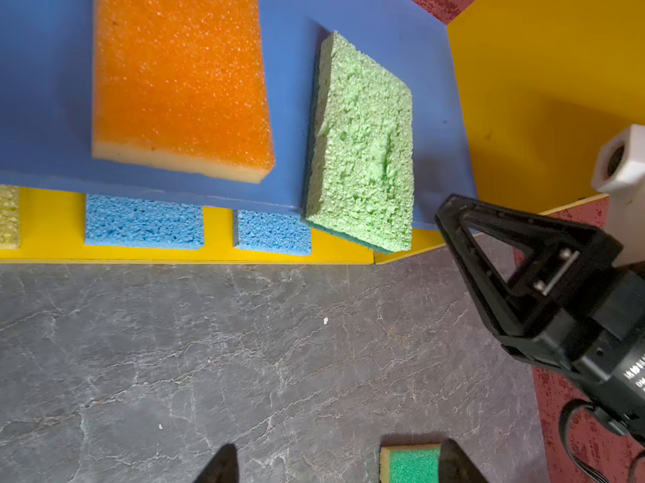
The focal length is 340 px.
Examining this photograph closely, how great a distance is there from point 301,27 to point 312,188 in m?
0.106

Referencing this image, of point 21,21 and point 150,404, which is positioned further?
point 150,404

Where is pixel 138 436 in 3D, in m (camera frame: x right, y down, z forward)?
(-0.132, 0.131, 0.246)

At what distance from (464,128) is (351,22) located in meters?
0.142

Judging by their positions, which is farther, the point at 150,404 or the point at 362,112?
the point at 150,404

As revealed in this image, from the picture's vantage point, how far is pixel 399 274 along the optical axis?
17.51 inches

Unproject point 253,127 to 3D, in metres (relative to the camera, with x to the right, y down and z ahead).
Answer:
(-0.031, -0.049, 0.166)

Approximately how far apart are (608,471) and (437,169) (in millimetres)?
619

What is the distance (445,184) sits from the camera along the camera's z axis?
288 millimetres

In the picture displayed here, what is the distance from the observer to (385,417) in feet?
1.237

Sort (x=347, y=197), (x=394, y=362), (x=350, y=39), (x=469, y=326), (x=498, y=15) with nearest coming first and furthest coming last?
(x=347, y=197) < (x=350, y=39) < (x=498, y=15) < (x=394, y=362) < (x=469, y=326)

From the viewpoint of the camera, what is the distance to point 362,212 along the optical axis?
198 mm

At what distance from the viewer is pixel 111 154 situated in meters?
0.141

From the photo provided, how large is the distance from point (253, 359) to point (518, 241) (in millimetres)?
231

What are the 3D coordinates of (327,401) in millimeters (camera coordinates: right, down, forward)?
(6, 153, 340)

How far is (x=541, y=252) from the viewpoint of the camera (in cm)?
18.7

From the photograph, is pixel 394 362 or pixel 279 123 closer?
pixel 279 123

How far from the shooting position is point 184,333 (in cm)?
28.1

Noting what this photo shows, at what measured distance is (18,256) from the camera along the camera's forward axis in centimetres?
22.6

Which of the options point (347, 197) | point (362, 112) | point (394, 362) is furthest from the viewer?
point (394, 362)

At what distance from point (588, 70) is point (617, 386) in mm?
212

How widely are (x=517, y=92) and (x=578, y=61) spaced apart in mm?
45

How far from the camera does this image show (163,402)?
0.260m
